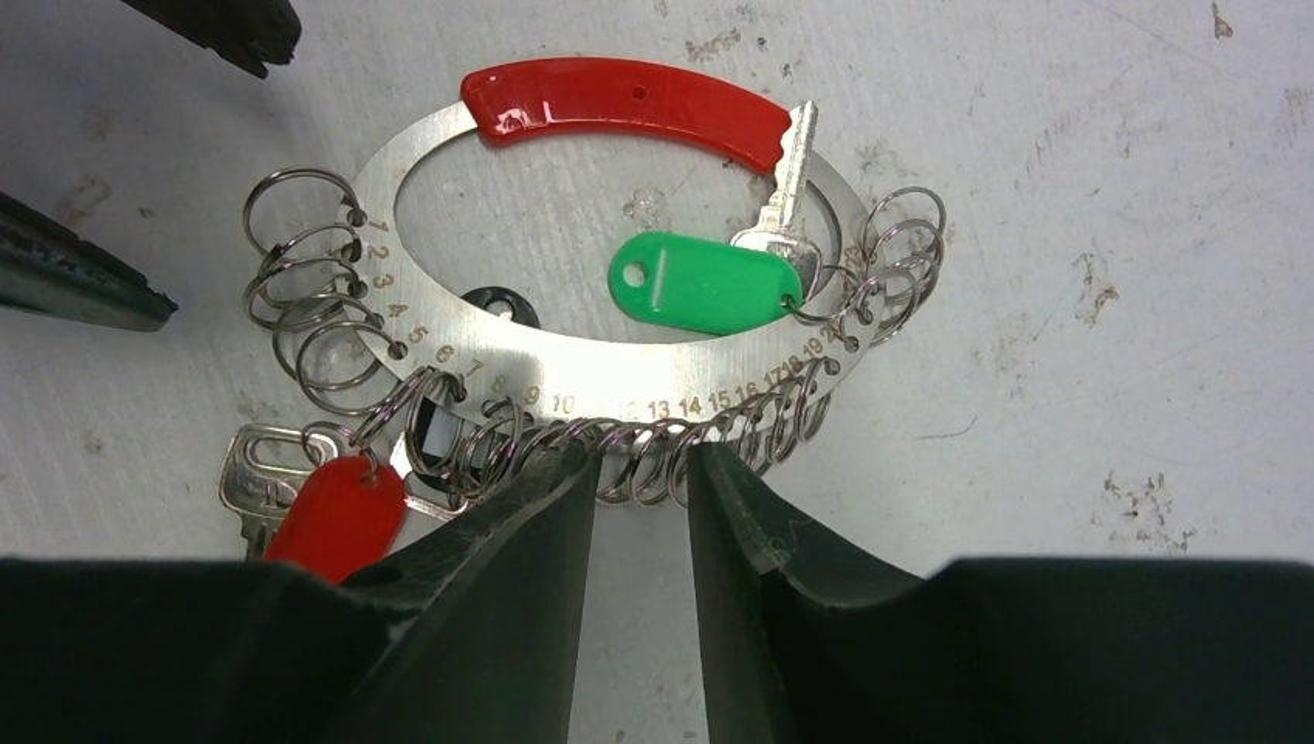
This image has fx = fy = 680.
Is pulling the red-headed key at (340,527) to the right in the photo a way to move it away from the green key at (699,285)?
no

Someone meant to say 'the right one' of the red-headed key at (340,527) and the green key at (699,285), as the camera sees them, but said 'the left one' by mistake. Which did they intend, the green key at (699,285) or the red-headed key at (340,527)?
the green key

